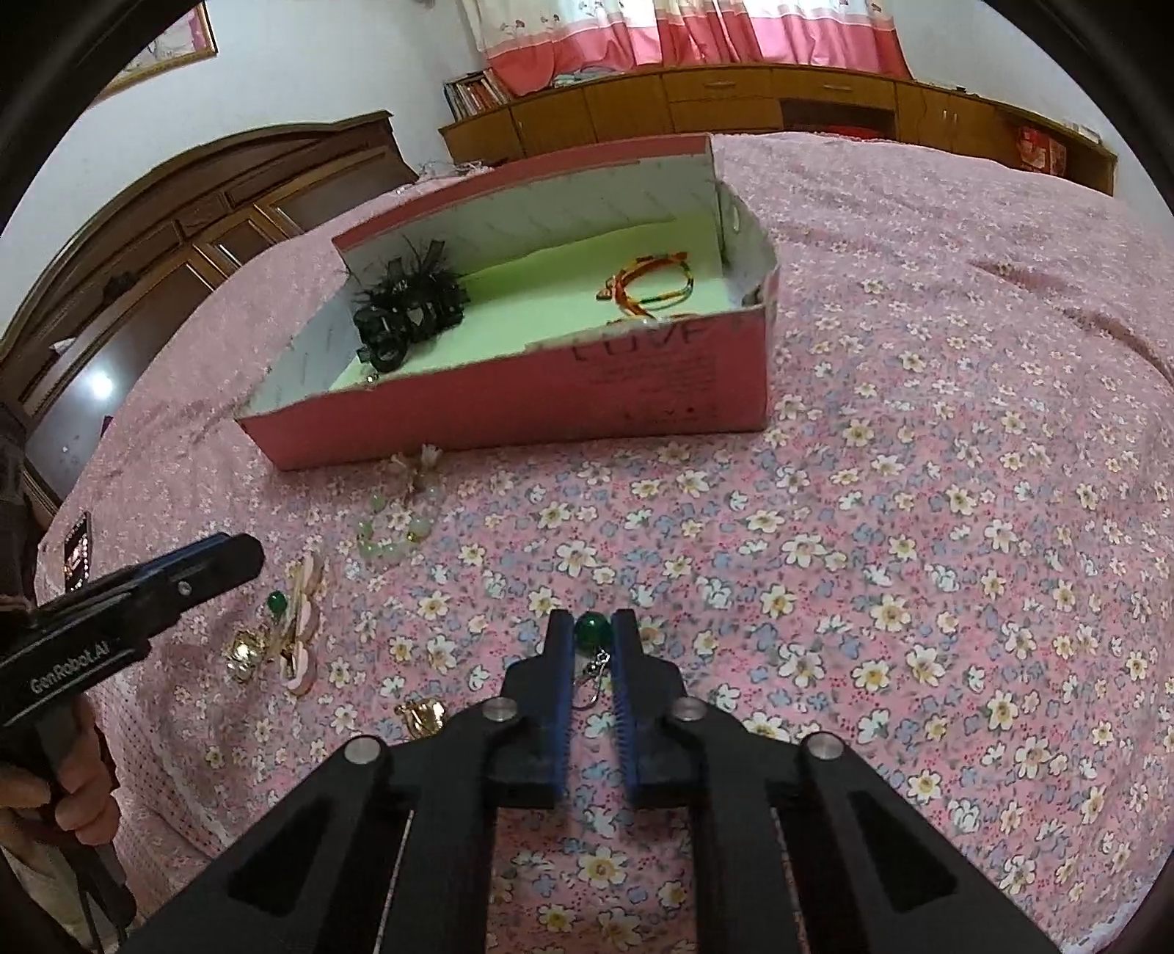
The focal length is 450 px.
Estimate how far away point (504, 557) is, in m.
0.14
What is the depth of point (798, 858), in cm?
5.0
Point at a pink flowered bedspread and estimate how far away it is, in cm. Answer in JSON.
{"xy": [931, 571], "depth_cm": 9.9}
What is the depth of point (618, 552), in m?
0.13
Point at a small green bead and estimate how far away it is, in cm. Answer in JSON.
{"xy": [593, 627], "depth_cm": 11.8}
